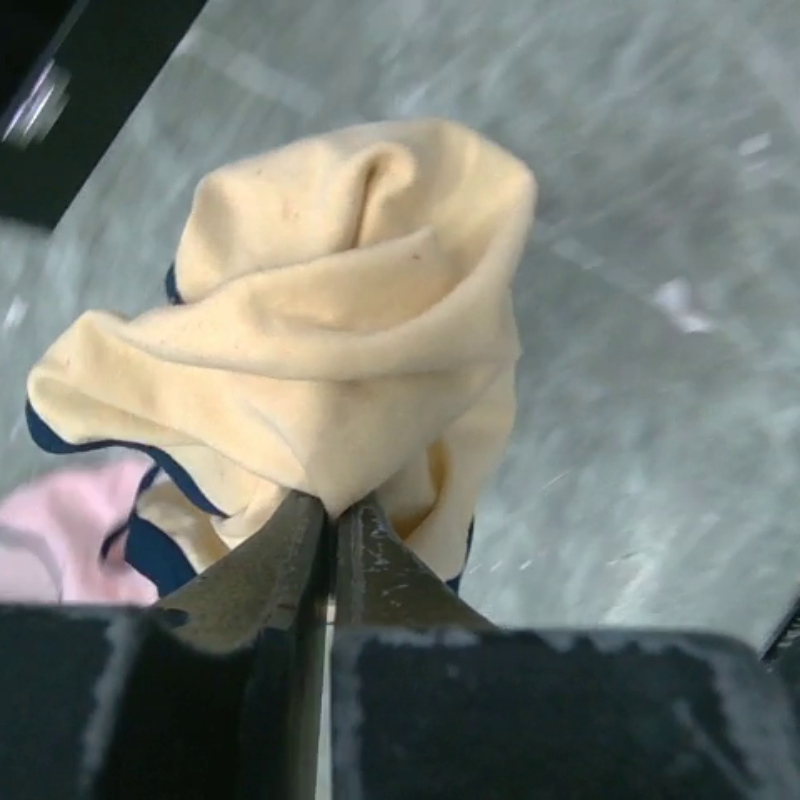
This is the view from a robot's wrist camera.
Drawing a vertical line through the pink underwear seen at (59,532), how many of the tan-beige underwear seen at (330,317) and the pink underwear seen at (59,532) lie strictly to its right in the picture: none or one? one
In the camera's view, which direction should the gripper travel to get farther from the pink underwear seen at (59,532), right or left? right
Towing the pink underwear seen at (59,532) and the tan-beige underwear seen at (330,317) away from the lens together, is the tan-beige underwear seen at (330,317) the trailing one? yes
